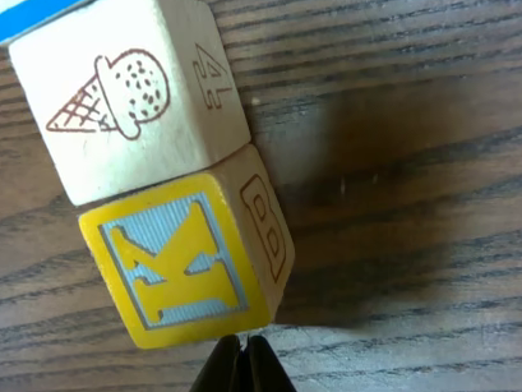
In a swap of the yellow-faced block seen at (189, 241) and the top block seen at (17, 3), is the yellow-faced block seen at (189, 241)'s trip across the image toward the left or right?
Left
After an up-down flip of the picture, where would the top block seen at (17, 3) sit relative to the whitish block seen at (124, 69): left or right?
Left
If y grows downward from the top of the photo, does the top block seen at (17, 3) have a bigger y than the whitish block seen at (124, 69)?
No
